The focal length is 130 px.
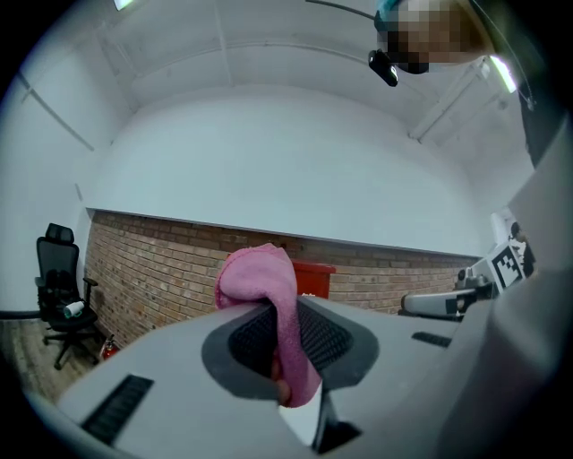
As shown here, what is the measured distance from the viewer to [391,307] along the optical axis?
790 mm

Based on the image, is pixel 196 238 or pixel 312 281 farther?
pixel 196 238

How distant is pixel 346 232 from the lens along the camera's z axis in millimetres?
741

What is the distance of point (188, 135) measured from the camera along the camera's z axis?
80.4cm

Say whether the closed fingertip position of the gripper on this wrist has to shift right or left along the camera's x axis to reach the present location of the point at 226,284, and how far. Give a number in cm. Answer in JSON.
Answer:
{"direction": "left", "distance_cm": 5.5}

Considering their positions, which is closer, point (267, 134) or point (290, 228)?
point (290, 228)

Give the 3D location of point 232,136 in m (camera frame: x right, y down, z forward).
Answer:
(-0.380, -0.668, 0.817)

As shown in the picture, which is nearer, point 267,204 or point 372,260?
point 267,204

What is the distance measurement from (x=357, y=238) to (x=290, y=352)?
2.541ft

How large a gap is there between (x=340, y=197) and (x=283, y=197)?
1.153 ft

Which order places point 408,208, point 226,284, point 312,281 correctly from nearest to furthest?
point 226,284 < point 312,281 < point 408,208

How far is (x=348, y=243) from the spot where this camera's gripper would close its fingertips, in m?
0.751

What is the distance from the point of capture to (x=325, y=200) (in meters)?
0.771

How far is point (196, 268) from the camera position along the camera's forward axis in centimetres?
76.4

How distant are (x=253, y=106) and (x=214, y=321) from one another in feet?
4.633

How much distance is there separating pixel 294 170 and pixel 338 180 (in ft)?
0.963

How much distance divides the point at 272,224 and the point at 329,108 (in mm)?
1227

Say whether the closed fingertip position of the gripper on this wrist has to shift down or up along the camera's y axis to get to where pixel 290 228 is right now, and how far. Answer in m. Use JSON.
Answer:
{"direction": "up", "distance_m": 0.065}

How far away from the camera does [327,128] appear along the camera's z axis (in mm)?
906

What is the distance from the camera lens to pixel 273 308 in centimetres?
9.6

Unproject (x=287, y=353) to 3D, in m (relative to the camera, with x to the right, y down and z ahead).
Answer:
(0.002, 0.103, 0.090)

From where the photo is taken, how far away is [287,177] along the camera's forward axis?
0.782 m

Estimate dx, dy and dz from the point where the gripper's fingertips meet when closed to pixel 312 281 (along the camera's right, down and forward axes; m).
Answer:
(0.081, 0.113, 0.313)

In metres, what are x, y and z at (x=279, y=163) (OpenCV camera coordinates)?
(-0.037, -0.418, 0.797)

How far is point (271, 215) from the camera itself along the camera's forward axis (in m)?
0.727

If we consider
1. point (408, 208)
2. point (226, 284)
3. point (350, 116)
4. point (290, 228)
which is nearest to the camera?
point (226, 284)

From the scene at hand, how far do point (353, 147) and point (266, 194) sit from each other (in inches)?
30.64
